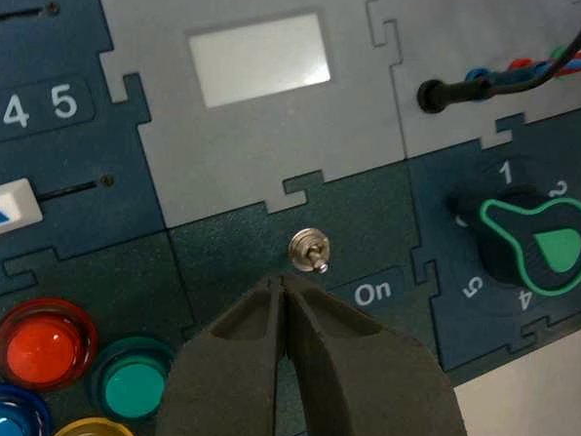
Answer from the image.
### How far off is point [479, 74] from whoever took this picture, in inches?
7.5 in

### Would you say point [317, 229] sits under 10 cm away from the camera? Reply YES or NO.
NO

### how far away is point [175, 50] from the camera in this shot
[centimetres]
14.5 cm

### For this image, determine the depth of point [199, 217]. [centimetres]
15.5 cm

